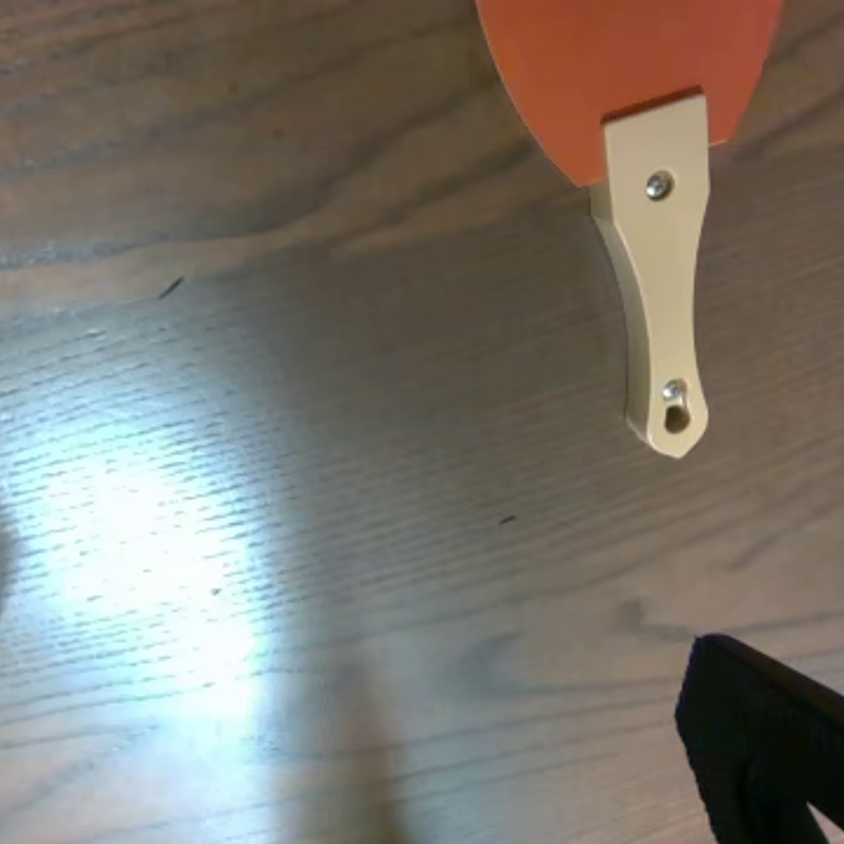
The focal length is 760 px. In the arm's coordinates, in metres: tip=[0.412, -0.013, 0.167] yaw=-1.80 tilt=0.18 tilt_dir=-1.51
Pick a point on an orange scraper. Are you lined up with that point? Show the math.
Orange scraper: at (629, 71)
Where the gripper would land: (226, 329)
Offset right in the picture: about 0.123 m
Offset up in the picture: about 0.082 m
Picture right, in the arm's axes = (cos(yaw), sin(yaw)) = (cos(-1.80), sin(-1.80)) = (-0.227, -0.974)
Picture up, in the arm's axes = (-sin(yaw), cos(yaw)) = (0.974, -0.227)
Move = offset right * picture right + offset up * picture up = 0.123 * (-0.227, -0.974) + 0.082 * (0.974, -0.227) = (0.052, -0.138) m
Target = tip + move = (0.412, -0.013) + (0.052, -0.138) = (0.464, -0.151) m
Length of the move = sqrt(0.052^2 + (-0.138)^2) = 0.147 m
Lined up (within 0.02 m)? 0.147 >= 0.02, so no
